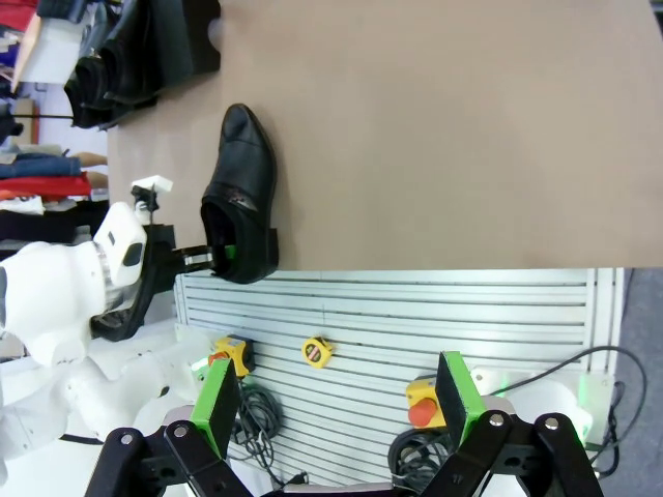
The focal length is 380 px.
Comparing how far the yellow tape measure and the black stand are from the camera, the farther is the yellow tape measure.
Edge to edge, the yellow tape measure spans 6.2 centimeters.
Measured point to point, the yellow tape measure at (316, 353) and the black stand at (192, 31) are 65.6 centimeters apart.
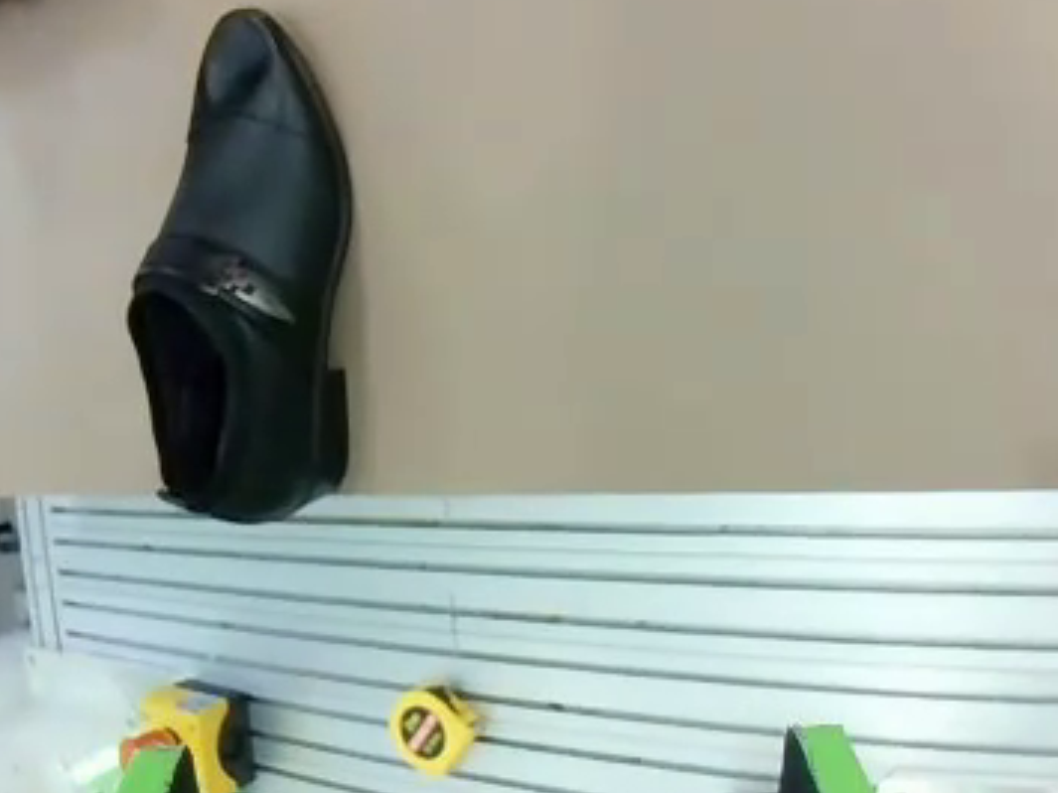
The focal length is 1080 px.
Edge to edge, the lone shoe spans 10.4 centimeters.
